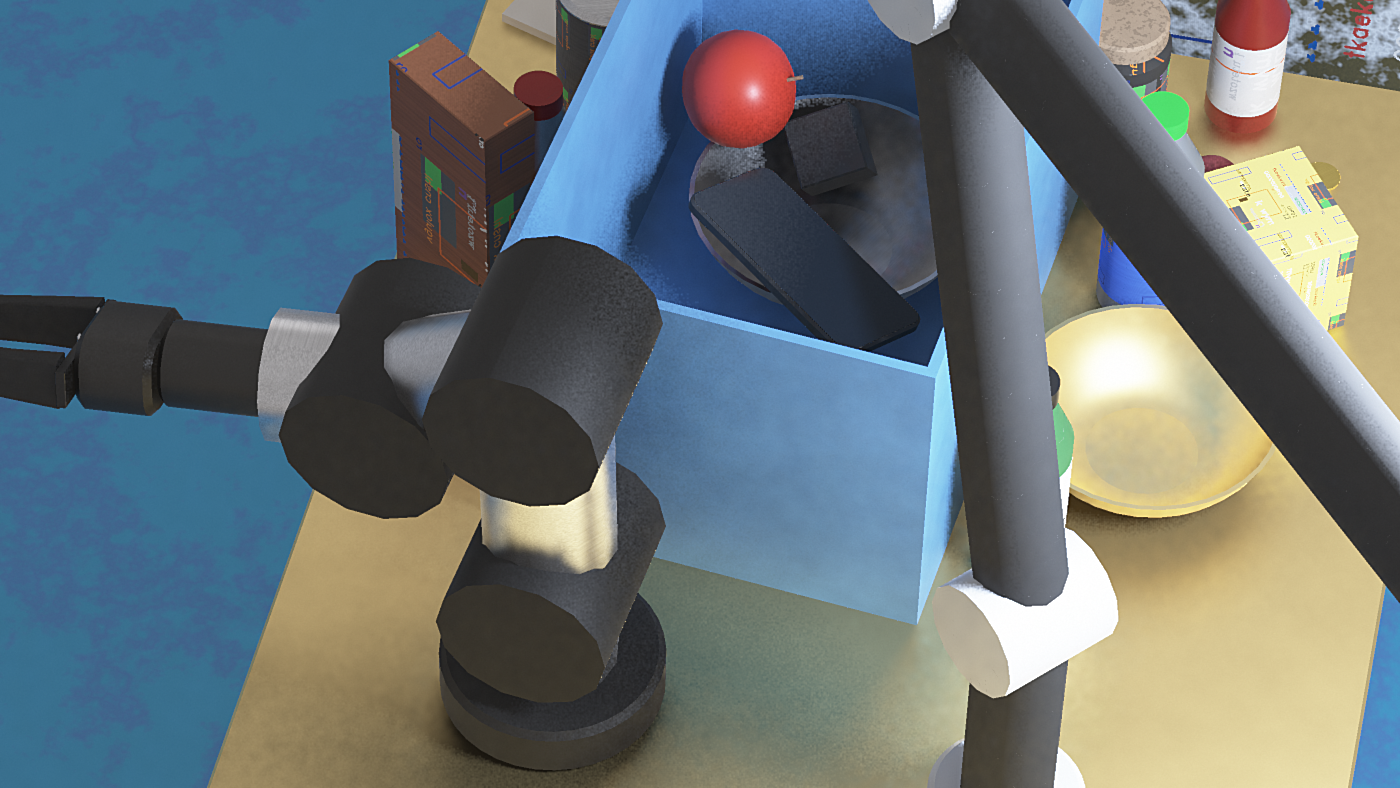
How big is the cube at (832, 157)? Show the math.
Physical span ≈ 4.9 cm
Edges: (817, 111), (841, 186)
Span in pixels = √((841 − 817)² + (186 − 111)²) = 79 px
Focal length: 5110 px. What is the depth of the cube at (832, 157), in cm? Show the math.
Depth = focal length × physical span / span in pixels = 5110 × 4.9 / 79 = 316.9 cm
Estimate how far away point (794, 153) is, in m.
3.17
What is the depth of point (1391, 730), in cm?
400.4
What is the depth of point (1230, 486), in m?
3.04
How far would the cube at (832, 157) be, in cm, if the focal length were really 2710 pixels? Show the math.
Depth = focal length × physical span / span in pixels = 2710 × 4.9 / 79 = 168.1 cm
